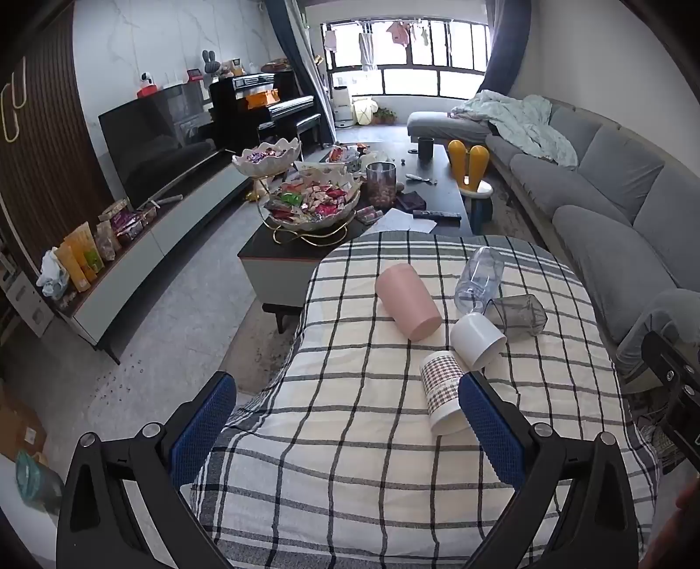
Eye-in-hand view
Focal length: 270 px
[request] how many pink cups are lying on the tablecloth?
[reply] just one
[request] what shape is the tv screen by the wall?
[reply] it's a flat, wide rectangle.
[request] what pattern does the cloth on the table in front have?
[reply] dark checked lines on cream
[request] does the white cup at (478, 340) sit closer to the lens than point (453, 513) does
[reply] No.
[request] Quick one: depth of the dark coffee table at (442, 188)?
[reply] About 97.6 cm.
